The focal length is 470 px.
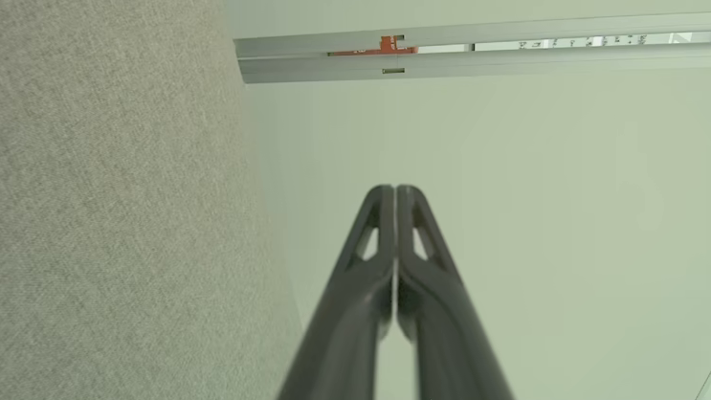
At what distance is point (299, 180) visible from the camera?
2.861 feet

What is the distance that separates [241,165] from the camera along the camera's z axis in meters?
0.40

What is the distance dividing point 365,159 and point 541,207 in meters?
0.34

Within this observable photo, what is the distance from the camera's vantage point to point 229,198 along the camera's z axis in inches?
14.29

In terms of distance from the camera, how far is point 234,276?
1.214ft

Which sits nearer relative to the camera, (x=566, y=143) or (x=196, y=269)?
(x=196, y=269)

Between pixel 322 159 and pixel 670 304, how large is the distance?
826 millimetres

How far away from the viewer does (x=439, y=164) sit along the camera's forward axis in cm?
82.5

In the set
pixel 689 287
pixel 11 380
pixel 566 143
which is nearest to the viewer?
pixel 11 380

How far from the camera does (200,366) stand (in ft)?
1.02

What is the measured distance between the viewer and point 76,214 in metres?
0.21

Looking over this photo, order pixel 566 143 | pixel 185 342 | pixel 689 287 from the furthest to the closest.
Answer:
pixel 689 287
pixel 566 143
pixel 185 342

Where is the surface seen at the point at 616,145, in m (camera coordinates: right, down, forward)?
(0.453, -0.094, 0.777)

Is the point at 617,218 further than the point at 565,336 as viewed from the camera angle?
No

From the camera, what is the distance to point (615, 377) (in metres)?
1.16

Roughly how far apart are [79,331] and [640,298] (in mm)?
1086

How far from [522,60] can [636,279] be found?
56.7cm

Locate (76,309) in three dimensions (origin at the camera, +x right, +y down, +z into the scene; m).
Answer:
(-0.119, 0.047, 0.206)

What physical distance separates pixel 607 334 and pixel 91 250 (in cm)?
113.9

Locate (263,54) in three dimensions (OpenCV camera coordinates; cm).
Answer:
(-14.4, -23.3, 73.6)

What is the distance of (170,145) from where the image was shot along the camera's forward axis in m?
0.28

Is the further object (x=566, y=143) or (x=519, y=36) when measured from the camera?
(x=566, y=143)

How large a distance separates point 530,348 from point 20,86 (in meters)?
1.15
